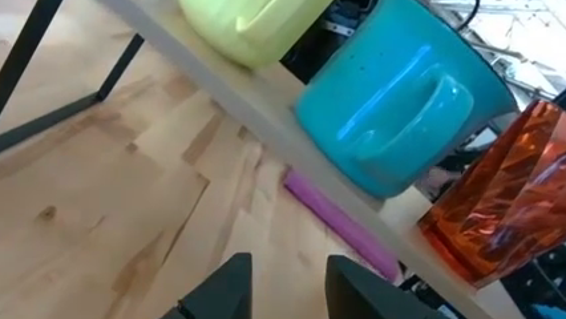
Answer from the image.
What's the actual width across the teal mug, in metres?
About 0.101m.

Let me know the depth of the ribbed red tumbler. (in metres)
Close to 0.275m.

